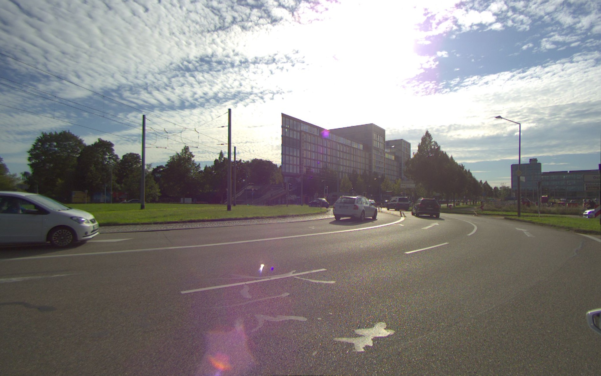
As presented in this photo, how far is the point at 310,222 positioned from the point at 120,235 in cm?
830

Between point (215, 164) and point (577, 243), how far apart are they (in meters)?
68.3

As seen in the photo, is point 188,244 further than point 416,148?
No

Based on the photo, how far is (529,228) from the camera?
1455 cm

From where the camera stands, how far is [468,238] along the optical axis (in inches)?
424

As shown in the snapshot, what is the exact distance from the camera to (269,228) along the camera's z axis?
12688mm

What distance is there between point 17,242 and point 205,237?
4968mm

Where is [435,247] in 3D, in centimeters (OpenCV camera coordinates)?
(382, 157, 887)

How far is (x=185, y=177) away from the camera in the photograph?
6895 cm

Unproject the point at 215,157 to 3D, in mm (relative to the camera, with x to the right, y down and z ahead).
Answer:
(-20595, -7334, 72606)

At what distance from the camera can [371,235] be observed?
11.0 m

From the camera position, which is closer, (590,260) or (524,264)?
(524,264)

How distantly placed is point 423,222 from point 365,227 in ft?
17.2

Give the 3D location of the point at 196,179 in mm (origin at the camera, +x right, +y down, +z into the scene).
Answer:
(-24448, -2357, 70701)

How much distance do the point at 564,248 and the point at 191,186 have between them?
6818cm

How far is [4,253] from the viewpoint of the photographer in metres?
7.20

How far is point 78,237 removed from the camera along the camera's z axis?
9389 mm

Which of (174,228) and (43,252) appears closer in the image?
(43,252)

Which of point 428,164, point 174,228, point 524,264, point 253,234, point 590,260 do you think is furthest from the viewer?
point 428,164

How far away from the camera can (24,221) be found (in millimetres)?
7848

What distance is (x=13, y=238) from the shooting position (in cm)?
782

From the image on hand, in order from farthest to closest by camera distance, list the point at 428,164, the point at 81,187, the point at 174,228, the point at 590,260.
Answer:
the point at 81,187 → the point at 428,164 → the point at 174,228 → the point at 590,260

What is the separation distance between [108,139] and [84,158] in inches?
315
